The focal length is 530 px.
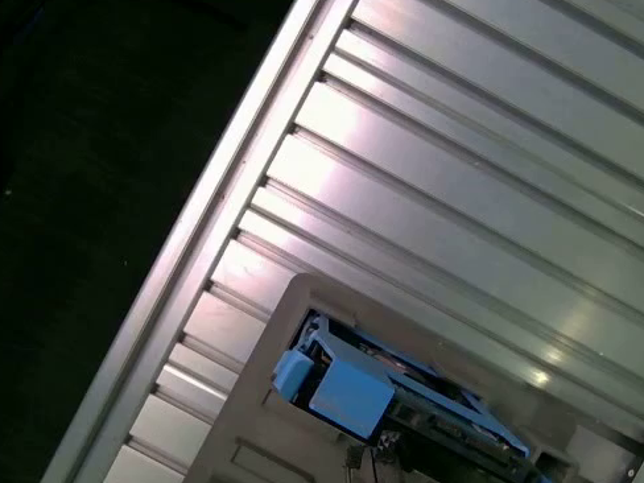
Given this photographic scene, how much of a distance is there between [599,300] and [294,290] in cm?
20.7

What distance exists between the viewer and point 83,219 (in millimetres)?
1164

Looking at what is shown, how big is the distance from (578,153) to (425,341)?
16.3cm

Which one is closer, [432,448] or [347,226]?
[432,448]

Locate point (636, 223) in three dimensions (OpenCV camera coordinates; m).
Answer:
(0.214, -0.012, 0.347)

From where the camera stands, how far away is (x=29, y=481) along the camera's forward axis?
1.161 metres

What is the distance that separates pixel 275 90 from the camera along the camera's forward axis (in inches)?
13.97

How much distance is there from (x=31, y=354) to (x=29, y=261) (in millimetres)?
205

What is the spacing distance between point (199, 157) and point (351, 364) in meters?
1.024

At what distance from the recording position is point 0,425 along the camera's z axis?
116.2cm

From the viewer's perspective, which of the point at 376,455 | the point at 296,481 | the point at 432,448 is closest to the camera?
the point at 376,455

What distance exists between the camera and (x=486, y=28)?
0.350 metres

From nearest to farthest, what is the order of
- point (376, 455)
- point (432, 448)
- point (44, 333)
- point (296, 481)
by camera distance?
point (376, 455) → point (432, 448) → point (296, 481) → point (44, 333)

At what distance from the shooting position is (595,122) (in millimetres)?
347

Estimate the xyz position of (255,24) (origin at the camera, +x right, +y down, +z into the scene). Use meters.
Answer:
(-0.144, -0.471, 1.157)

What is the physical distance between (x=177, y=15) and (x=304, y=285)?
1.021 meters

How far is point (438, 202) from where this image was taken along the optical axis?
35.1 cm

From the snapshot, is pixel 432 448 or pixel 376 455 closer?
pixel 376 455

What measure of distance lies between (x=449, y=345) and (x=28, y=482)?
119.8 cm

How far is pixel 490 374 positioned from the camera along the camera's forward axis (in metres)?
0.345

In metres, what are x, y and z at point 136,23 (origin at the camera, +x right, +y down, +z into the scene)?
(-0.405, -0.477, 1.169)

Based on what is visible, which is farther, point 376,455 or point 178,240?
point 178,240

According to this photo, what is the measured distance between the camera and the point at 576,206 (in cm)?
34.8
